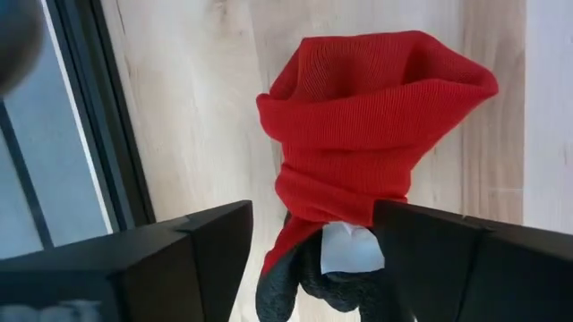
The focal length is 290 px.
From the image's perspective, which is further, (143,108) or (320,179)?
(143,108)

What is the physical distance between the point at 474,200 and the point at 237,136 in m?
0.138

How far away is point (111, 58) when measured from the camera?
0.180 metres

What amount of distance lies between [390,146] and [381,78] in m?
0.030

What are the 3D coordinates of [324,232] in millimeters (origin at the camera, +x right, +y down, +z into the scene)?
(15, 28, 118)

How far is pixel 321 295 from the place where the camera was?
0.400 feet

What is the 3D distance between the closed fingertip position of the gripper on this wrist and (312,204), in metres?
0.007

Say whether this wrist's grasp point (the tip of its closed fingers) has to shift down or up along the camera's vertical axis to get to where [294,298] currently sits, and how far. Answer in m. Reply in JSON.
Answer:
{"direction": "down", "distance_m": 0.039}

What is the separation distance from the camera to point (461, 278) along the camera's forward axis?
60 millimetres

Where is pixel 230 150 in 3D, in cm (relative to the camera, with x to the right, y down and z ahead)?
(-3.6, -0.8, 17.9)

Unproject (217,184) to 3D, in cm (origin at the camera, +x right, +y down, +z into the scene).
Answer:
(-4.6, 1.4, 18.7)

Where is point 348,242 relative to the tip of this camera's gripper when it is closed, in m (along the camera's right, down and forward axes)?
(0.013, 0.011, 0.002)

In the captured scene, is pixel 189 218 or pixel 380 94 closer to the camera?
pixel 189 218

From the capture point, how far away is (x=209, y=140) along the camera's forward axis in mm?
181

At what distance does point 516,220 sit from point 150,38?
23.2 cm

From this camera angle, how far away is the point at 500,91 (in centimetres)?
14.1

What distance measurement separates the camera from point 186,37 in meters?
0.169

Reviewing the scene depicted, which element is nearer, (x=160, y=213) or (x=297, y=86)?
(x=297, y=86)

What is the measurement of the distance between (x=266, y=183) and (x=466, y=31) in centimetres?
13.2

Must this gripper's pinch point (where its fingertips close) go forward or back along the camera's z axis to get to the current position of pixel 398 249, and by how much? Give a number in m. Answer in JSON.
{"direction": "back", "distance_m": 0.023}

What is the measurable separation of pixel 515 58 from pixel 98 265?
6.99 inches

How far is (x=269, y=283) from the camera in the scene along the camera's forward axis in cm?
12.2

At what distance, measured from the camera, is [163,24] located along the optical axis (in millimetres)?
171

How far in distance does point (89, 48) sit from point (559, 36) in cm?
24.6

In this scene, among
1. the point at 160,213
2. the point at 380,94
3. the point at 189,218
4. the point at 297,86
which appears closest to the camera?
the point at 189,218

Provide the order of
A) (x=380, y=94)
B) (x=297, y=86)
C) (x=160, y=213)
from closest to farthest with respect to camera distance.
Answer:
1. (x=380, y=94)
2. (x=297, y=86)
3. (x=160, y=213)

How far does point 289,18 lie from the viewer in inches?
6.08
